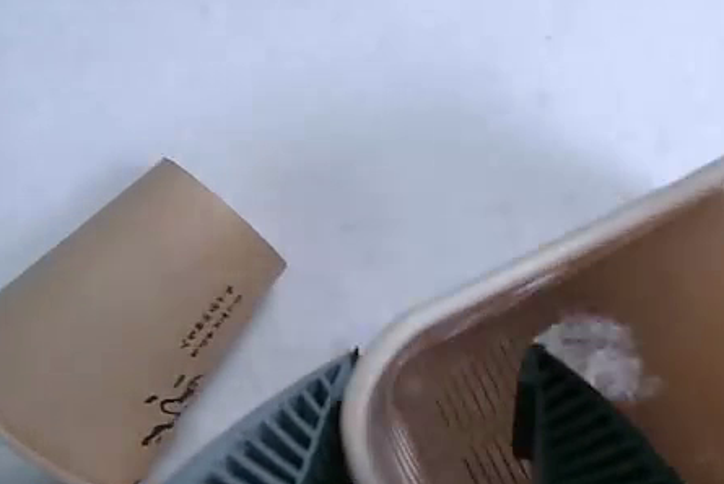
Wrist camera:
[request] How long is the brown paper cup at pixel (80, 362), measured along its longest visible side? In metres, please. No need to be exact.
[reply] 0.09
